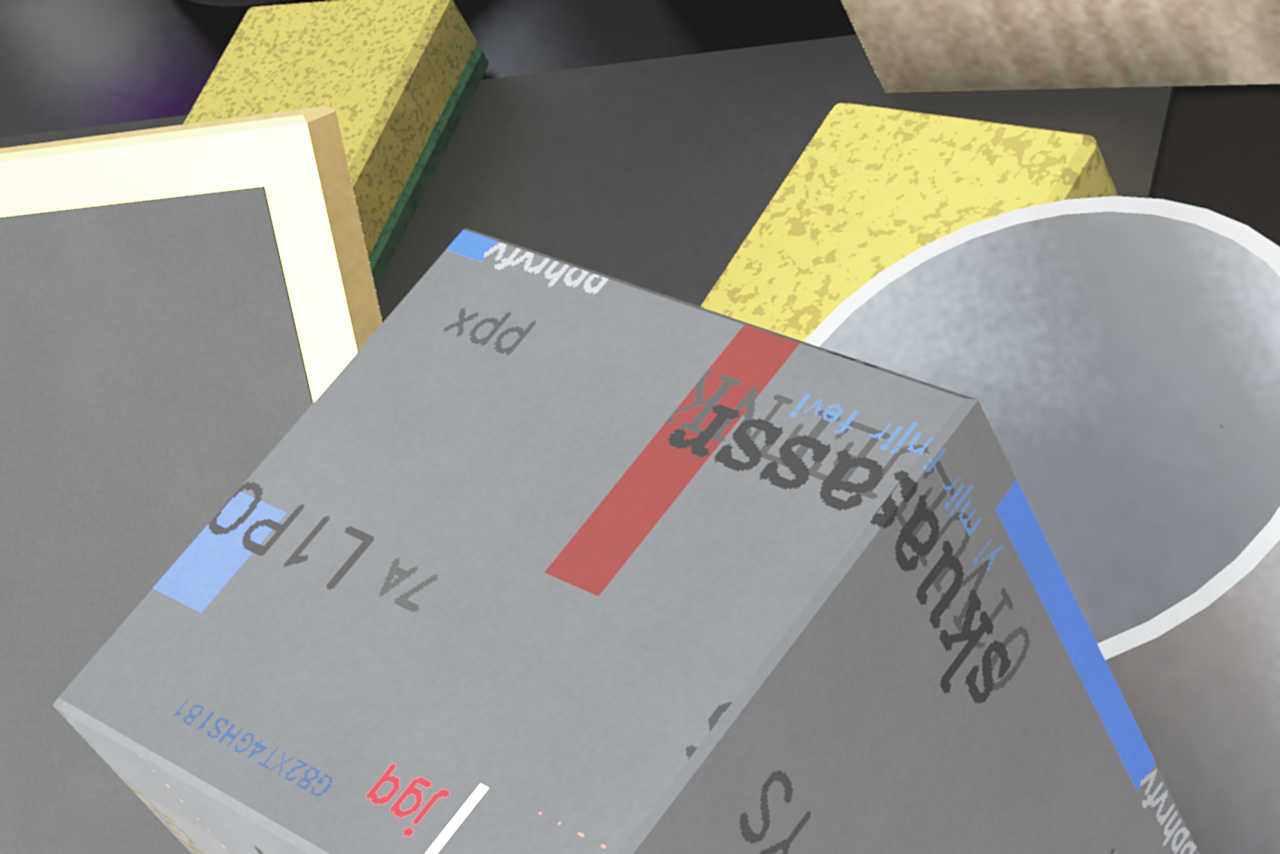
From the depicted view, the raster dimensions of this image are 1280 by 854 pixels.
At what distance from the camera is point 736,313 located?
546 mm

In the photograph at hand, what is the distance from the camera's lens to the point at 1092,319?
1.449 feet

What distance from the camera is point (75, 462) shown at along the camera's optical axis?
0.43m

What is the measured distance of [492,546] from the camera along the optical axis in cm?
28.2

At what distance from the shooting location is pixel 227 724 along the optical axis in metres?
0.28

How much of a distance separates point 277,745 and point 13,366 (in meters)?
0.17

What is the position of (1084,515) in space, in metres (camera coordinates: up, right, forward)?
(-0.014, 0.072, 0.468)

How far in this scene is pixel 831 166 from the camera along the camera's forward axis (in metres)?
0.56

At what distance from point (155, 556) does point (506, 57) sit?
0.962ft

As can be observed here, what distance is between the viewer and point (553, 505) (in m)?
0.28

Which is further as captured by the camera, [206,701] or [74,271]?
[74,271]

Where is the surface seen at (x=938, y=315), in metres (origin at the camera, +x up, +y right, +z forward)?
(0.017, 0.046, 0.440)

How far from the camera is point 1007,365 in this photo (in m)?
0.45

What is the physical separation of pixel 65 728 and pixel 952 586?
212mm

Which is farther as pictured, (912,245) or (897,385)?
(912,245)

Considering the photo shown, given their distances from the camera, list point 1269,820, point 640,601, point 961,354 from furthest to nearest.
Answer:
point 961,354
point 1269,820
point 640,601

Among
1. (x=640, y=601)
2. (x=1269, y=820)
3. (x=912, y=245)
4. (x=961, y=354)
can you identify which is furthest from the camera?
(x=912, y=245)

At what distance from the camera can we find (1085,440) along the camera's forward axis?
45.8 cm

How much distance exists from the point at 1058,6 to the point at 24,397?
25.3 centimetres

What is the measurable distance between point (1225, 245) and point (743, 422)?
15.6 cm

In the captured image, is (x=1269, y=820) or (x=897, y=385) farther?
(x=1269, y=820)

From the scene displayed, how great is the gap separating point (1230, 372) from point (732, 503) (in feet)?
0.60

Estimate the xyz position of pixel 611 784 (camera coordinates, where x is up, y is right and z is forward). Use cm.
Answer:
(-3.2, -0.3, 25.7)
